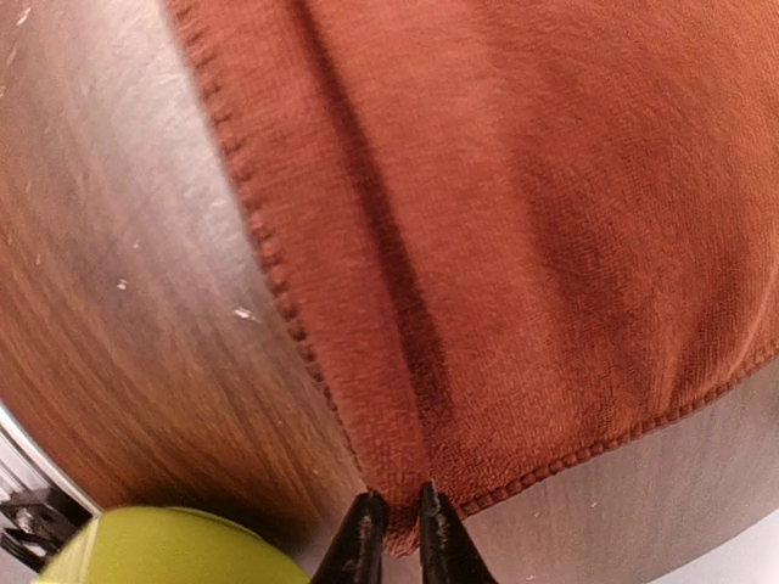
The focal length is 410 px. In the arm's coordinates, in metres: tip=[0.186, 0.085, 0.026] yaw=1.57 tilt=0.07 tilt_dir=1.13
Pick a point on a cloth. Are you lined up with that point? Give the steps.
Cloth: pixel (513, 201)
Going straight down, the gripper lands at: (400, 491)
Error right in the picture ≈ 0.025 m
Error up in the picture ≈ 0.070 m
Picture right, in the arm's axes = (cos(yaw), sin(yaw)) = (cos(1.57), sin(1.57)) = (0.001, 1.000)
Picture up, in the arm's axes = (-sin(yaw), cos(yaw)) = (-1.000, 0.001)
Move = error right × picture right + error up × picture up = 0.025 × (0.001, 1.000) + 0.070 × (-1.000, 0.001) = (-0.070, 0.025) m
New position = tip + move = (0.186, 0.085) + (-0.070, 0.025) = (0.116, 0.110) m
Distance to move = √((-0.070)² + 0.025²) = 0.074 m
Lined up (within 0.02 m)? 0.074 ≥ 0.02, so no
